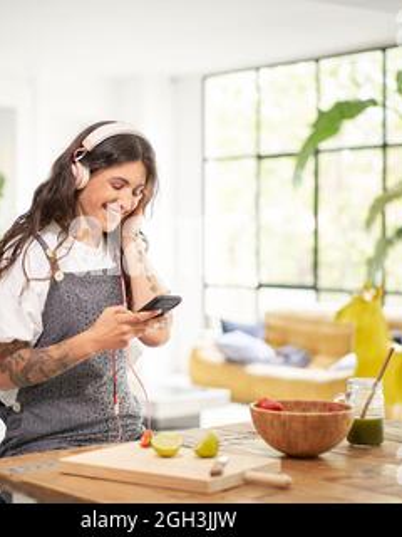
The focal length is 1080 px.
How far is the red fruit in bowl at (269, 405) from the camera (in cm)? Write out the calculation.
Endpoints: (256, 401), (283, 408)
Actual size ≈ 5.9 cm
Apparent size = √((283 − 256)² + (408 − 401)²) = 28 px
Depth = focal length × actual size / apparent size = 1080 × 5.9 / 28 = 227.6 cm
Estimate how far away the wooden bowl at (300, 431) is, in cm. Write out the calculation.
Endpoints: (250, 417), (351, 420)
Actual size ≈ 20.2 cm
Apparent size = √((351 − 250)² + (420 − 417)²) = 101 px
Depth = focal length × actual size / apparent size = 1080 × 20.2 / 101 = 216.0 cm
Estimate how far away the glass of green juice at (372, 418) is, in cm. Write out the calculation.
Endpoints: (364, 377), (367, 447)
Actual size ≈ 15.2 cm
Apparent size = √((367 − 364)² + (447 − 377)²) = 70 px
Depth = focal length × actual size / apparent size = 1080 × 15.2 / 70 = 234.5 cm
